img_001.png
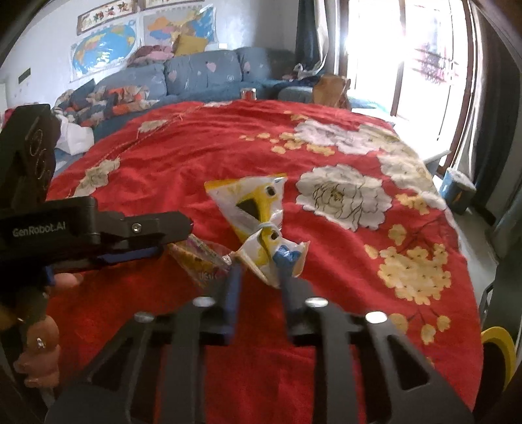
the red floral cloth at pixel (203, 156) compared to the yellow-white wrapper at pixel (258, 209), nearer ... The yellow-white wrapper
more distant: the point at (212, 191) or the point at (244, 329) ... The point at (212, 191)
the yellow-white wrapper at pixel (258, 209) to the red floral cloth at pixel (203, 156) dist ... 155 mm
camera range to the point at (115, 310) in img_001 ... 113 mm
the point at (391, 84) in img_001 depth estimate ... 1477 mm
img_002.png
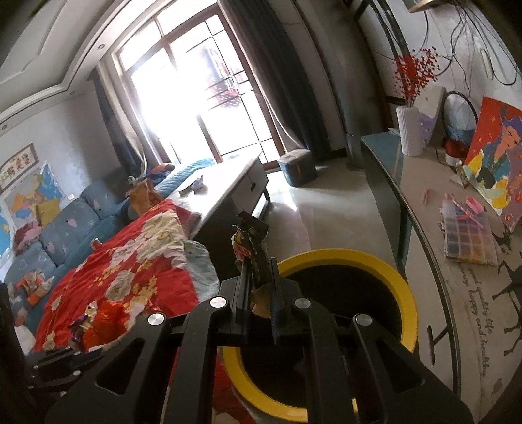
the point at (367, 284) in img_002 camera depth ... 272 mm
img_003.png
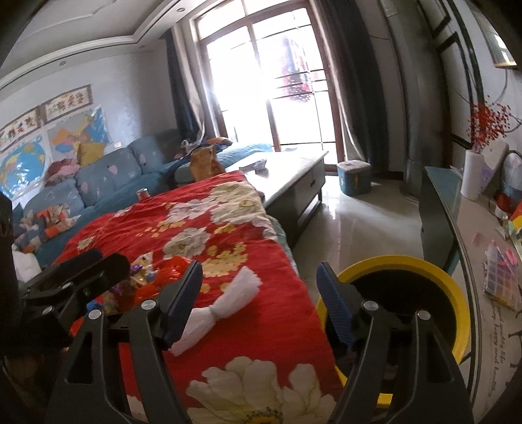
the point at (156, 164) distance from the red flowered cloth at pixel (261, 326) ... 2902 mm
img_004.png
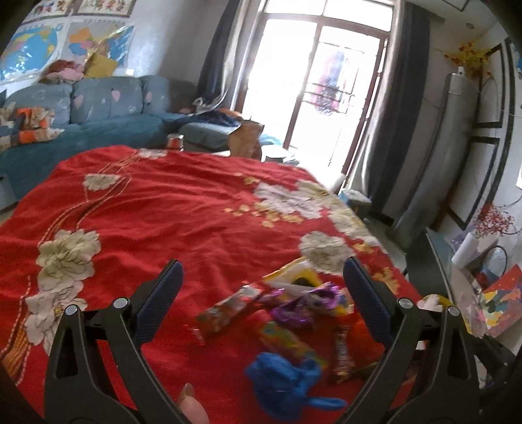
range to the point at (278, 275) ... 238 mm
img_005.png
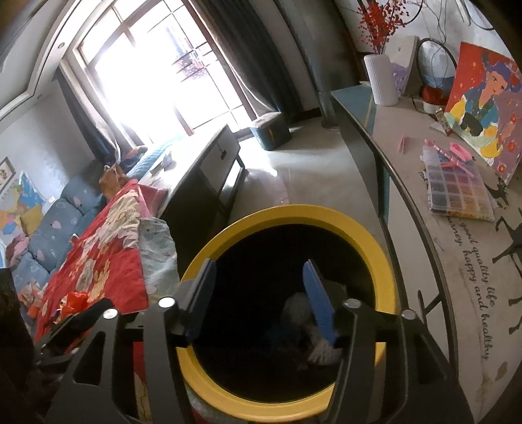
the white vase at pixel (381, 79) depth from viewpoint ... 469 mm
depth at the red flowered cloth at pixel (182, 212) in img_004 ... 319 mm
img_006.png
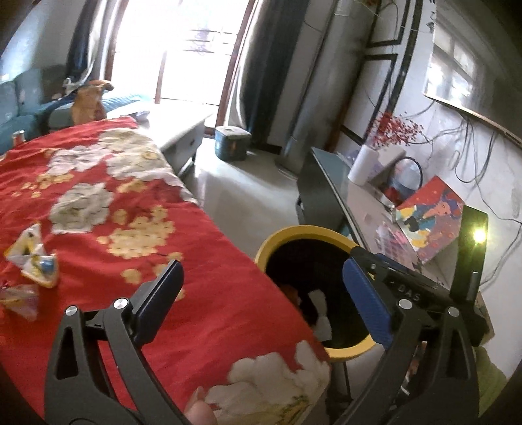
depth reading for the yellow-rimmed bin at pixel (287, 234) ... 373 mm
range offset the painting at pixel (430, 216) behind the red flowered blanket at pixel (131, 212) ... 361 mm
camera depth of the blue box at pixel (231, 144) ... 1599 mm
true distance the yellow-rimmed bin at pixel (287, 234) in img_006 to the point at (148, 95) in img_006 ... 2247 mm
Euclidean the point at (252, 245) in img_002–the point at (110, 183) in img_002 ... 3211 mm
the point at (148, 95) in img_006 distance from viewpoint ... 1702 mm
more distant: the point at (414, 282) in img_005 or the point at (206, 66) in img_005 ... The point at (206, 66) in img_005
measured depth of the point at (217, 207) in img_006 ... 1197 mm
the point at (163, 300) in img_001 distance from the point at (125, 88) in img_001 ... 2238 mm
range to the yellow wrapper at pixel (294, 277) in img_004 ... 243 mm
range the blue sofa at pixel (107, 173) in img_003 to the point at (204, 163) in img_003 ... 1889 mm
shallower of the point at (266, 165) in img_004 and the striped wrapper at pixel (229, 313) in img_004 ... The striped wrapper at pixel (229, 313) in img_004
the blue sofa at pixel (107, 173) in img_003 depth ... 1973 mm
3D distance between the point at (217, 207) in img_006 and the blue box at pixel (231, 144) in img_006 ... 657 mm
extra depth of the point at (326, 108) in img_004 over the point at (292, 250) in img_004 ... 1767 mm
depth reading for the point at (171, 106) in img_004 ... 2268 mm
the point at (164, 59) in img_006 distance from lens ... 1548 mm
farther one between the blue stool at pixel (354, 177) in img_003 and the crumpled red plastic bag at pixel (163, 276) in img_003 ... The blue stool
